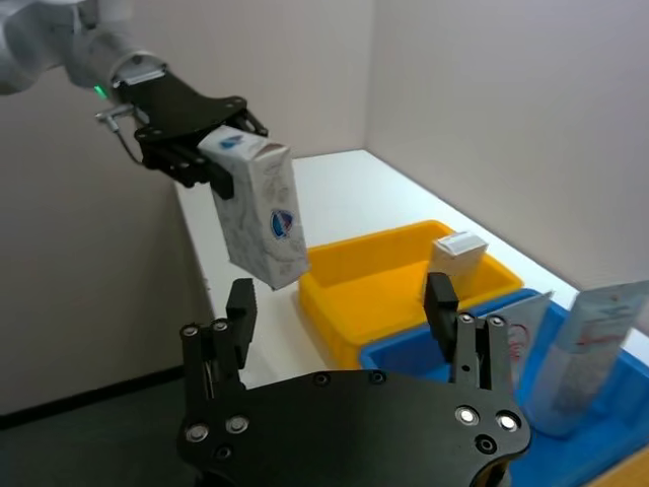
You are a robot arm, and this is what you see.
Question: Need the farther of the spot at (283, 407) and the spot at (95, 339) from the camera. Tell me briefly.
Answer: Farther: the spot at (95, 339)

Question: I'd like to know which is nearer the camera: the spot at (48, 206) or the spot at (117, 288). Tell me briefly.
Answer: The spot at (48, 206) is in front.

Question: Which is nearer in depth, the spot at (80, 189) or the spot at (259, 258)? Tell me briefly.
Answer: The spot at (259, 258) is closer to the camera.

